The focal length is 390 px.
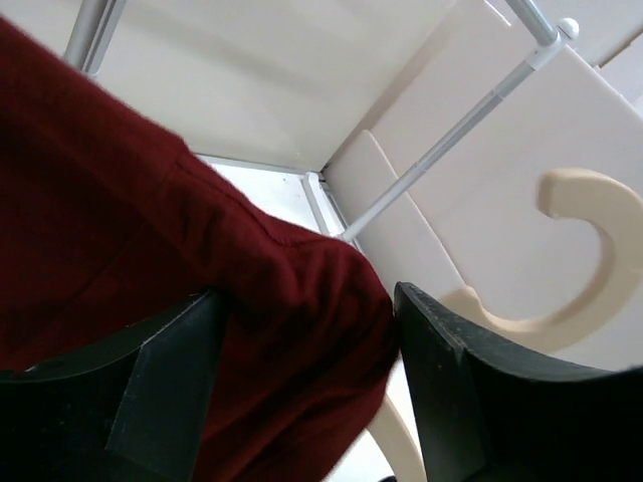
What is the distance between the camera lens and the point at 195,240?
0.125 m

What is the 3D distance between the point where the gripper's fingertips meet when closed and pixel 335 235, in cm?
64.5

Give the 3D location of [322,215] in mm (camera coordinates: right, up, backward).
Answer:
(-5, 65, -821)

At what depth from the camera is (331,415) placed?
0.474 feet

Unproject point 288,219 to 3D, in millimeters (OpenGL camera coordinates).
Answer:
(-69, 53, -766)

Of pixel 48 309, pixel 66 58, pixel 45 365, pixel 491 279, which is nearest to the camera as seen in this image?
pixel 45 365

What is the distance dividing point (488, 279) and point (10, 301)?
73.0 centimetres

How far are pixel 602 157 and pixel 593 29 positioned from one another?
2.172 feet

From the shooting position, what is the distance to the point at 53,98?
0.109m

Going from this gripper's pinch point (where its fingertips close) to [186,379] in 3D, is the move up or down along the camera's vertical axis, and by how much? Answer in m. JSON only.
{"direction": "down", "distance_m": 0.019}

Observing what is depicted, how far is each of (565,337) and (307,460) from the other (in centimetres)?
11.2

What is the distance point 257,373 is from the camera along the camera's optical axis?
5.53 inches

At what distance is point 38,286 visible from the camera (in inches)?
5.15

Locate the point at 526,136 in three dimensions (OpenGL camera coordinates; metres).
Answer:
(0.352, 0.192, -0.678)

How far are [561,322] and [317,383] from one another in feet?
0.325

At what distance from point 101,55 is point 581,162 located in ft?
2.198

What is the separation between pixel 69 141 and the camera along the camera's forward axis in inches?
4.46

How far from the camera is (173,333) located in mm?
97

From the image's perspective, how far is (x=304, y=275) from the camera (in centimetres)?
13.4

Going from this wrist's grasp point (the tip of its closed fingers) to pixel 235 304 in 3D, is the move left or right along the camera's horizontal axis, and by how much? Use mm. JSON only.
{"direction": "left", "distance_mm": 24}

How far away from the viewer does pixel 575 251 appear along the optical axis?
25.04 inches

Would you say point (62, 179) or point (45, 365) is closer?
point (45, 365)

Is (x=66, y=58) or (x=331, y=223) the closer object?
(x=66, y=58)

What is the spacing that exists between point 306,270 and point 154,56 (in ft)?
1.725

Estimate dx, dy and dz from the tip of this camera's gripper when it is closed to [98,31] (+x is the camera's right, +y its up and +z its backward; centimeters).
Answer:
(-14.4, 15.9, -10.9)

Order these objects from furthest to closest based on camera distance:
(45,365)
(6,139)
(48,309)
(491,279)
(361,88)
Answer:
(361,88) > (491,279) > (48,309) > (6,139) > (45,365)

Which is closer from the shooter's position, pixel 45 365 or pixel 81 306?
pixel 45 365
